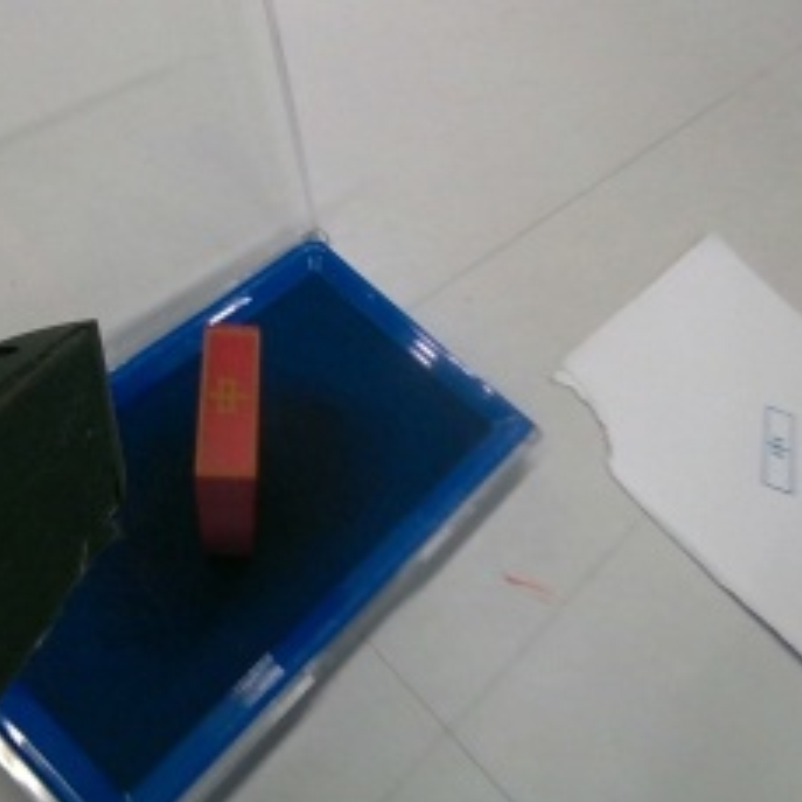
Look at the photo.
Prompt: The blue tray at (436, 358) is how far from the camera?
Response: approx. 0.204 metres

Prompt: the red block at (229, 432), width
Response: approx. 0.012 metres

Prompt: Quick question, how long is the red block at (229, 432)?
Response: approx. 0.049 metres

